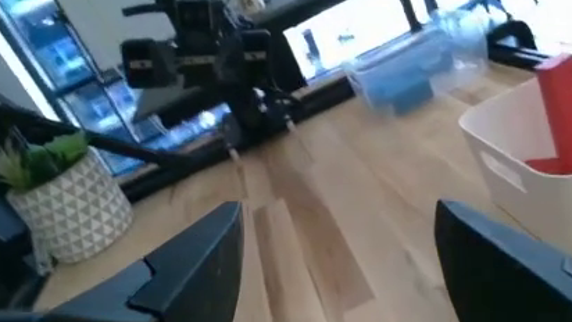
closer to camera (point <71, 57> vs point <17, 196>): Point <17, 196>
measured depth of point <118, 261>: 619 mm
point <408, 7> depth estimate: 2768 mm
